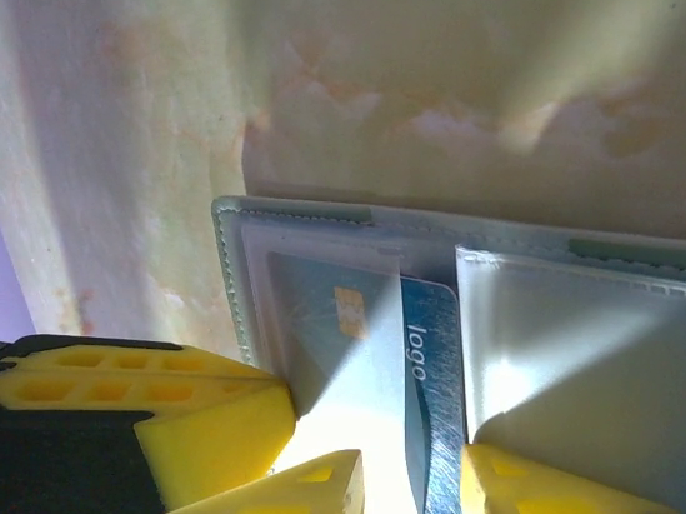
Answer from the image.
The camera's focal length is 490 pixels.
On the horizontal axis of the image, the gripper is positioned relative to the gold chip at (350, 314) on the right.
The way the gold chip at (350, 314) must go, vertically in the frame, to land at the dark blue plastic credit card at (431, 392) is down.
